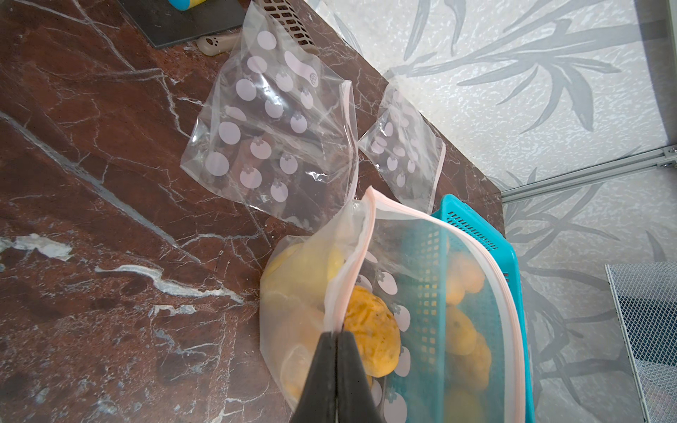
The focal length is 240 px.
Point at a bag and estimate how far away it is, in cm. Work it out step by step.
Location: (271, 152)
Endpoints: (212, 88), (358, 156)
Size in pixels = sqrt((358 - 212)**2 + (156 - 88)**2) = 161 px
Actual size ~ 22.0 cm
Distance from the camera = focal length * actual size / size in pixels = 240 * 22.0 / 161 = 32.8 cm
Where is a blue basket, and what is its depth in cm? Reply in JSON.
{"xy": [455, 212], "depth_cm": 39.2}
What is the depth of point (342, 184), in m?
0.367
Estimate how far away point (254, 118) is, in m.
0.306
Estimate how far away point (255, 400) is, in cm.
24.5
